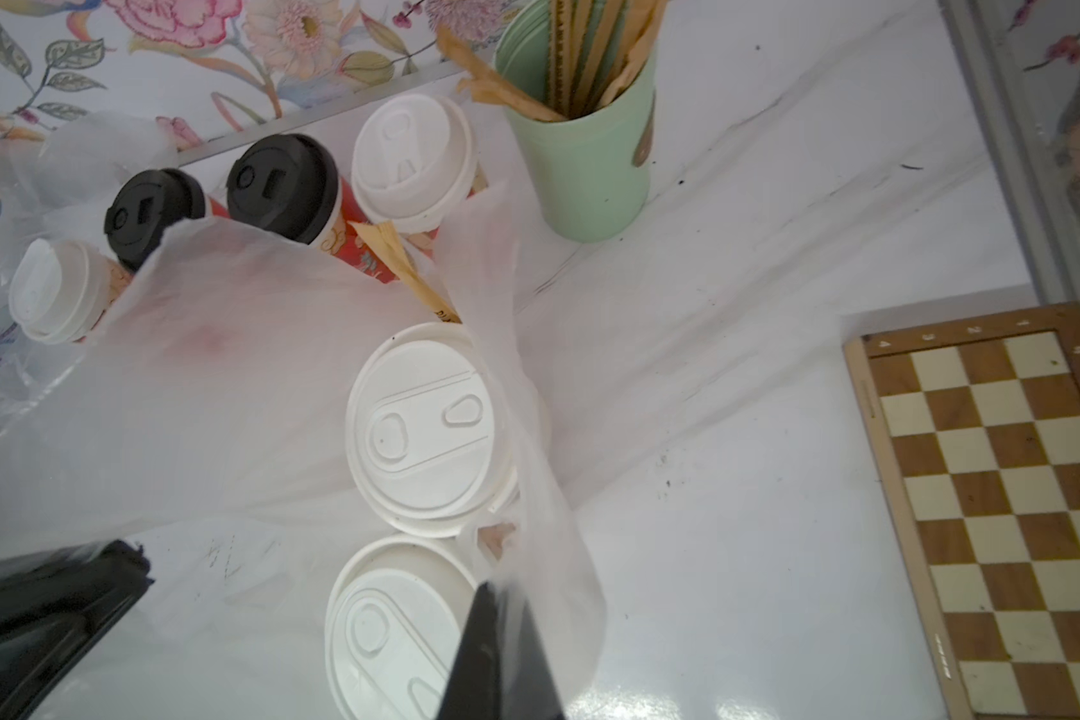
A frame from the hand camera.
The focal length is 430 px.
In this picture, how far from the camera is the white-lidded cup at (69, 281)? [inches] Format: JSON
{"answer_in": 14.1}

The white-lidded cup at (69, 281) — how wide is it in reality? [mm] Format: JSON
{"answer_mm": 84}

